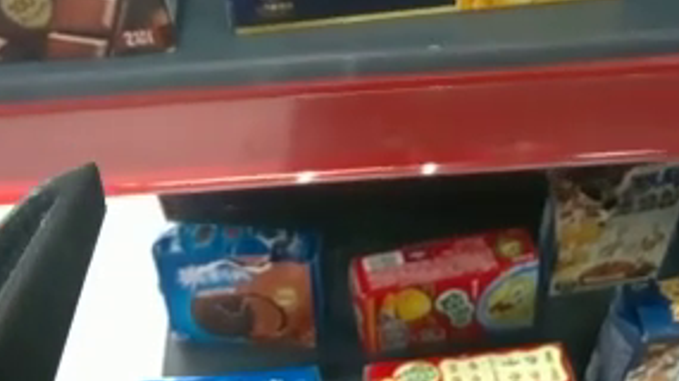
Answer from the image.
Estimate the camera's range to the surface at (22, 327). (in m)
0.097 meters

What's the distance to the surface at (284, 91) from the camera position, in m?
0.285 meters

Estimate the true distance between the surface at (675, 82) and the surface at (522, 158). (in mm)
60 millimeters

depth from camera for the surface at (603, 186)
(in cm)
58.5 centimeters

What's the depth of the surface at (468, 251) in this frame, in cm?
59.4 centimeters

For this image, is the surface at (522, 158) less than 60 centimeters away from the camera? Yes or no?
yes

